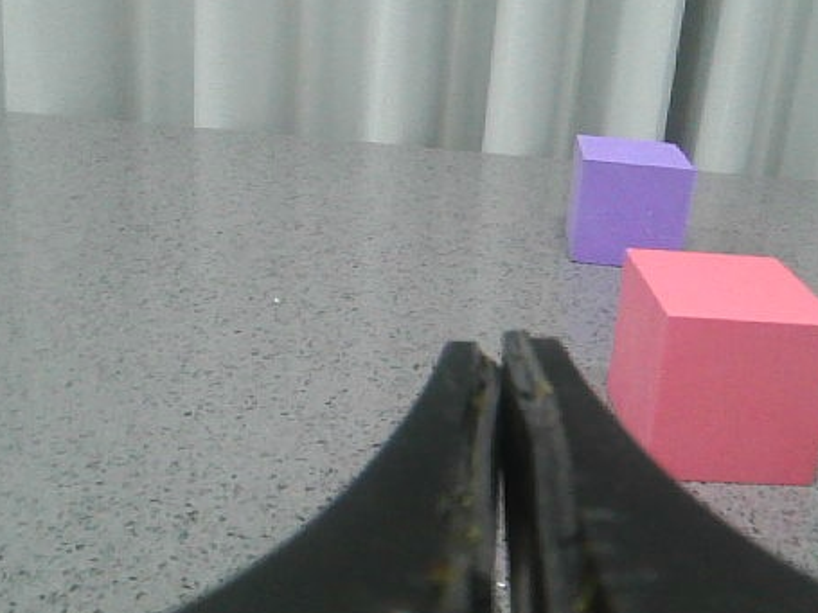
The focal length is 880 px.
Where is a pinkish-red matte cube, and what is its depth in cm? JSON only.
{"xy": [725, 353], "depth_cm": 28.6}
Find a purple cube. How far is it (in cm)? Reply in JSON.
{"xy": [633, 184], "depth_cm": 47.6}
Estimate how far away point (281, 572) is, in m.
0.07
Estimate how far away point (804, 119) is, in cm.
75.0
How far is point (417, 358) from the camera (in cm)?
36.3
